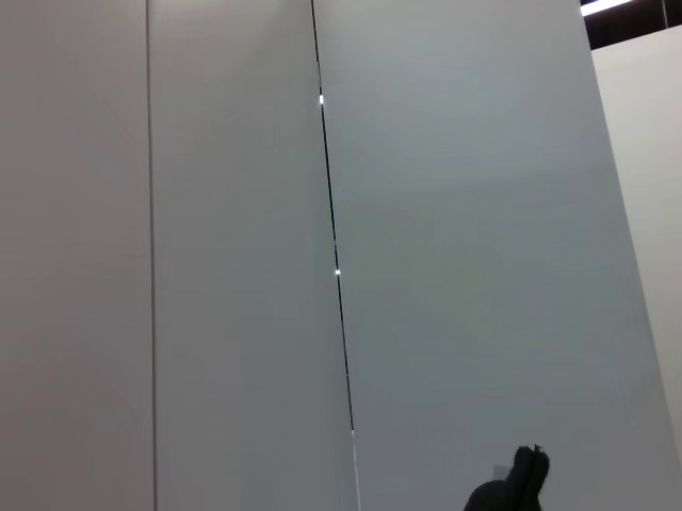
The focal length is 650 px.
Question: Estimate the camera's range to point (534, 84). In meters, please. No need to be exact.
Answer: Roughly 0.94 m from the viewpoint.

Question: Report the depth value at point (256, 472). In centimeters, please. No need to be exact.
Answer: Depth: 70 cm.

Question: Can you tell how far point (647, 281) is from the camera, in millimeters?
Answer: The depth is 2306 mm.

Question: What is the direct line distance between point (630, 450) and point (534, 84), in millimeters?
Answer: Estimated: 512 mm.

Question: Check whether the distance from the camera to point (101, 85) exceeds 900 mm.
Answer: No

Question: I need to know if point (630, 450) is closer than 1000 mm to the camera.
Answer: Yes

